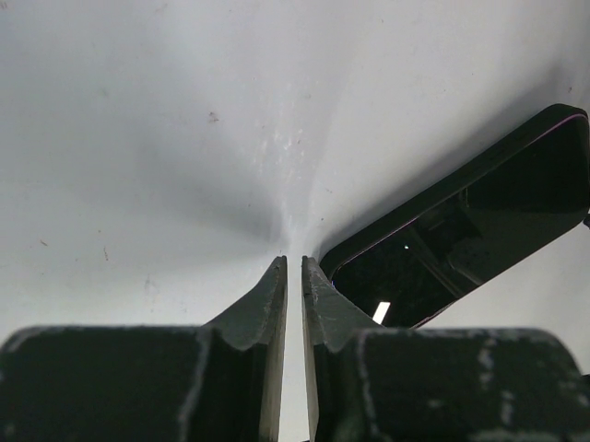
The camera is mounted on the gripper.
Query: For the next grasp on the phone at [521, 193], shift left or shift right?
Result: right
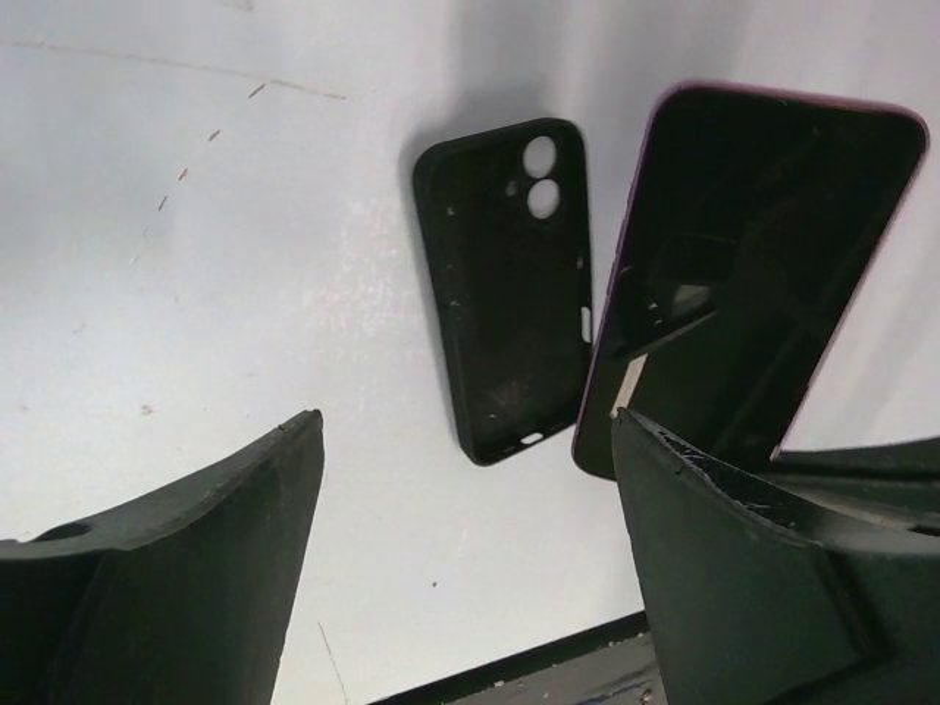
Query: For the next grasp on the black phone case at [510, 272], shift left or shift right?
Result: right
